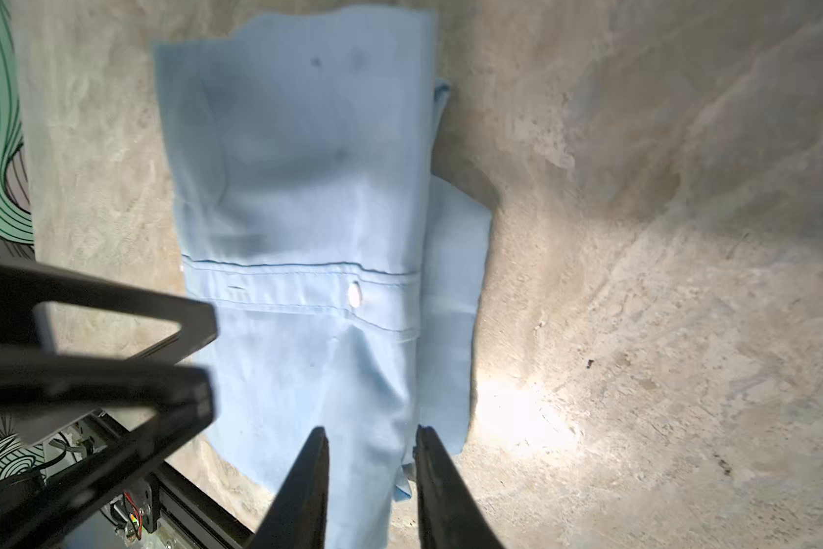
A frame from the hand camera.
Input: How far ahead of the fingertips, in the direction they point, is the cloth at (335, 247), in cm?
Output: It's 8.6 centimetres.
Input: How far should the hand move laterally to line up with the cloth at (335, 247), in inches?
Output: My estimate is 0.6 inches left.
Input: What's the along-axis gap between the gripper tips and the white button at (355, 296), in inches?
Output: About 2.9 inches along the axis.
